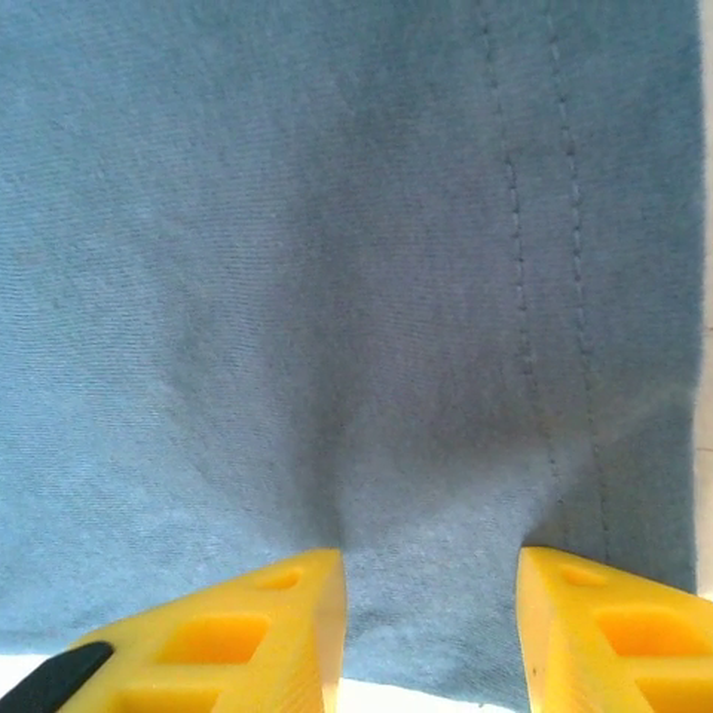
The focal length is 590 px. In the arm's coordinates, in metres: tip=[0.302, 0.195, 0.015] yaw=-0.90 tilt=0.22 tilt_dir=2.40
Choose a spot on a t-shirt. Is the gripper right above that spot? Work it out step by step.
T-shirt: pixel (323, 297)
Where the gripper would land: (435, 553)
Gap right in the picture ≈ -0.015 m
Gap up in the picture ≈ 0.045 m
Picture right, in the arm's axes = (cos(yaw), sin(yaw)) = (cos(-0.90), sin(-0.90)) = (0.622, -0.783)
Picture up, in the arm's axes = (-sin(yaw), cos(yaw)) = (0.783, 0.622)
Move = gap right · picture right + gap up · picture up = -0.015 · (0.622, -0.783) + 0.045 · (0.783, 0.622) = (0.026, 0.040) m
New position = tip + move = (0.302, 0.195) + (0.026, 0.040) = (0.328, 0.235) m
Length of the move = √(0.026² + 0.040²) = 0.048 m
Lined up (within 0.02 m)? 0.048 ≥ 0.02, so no
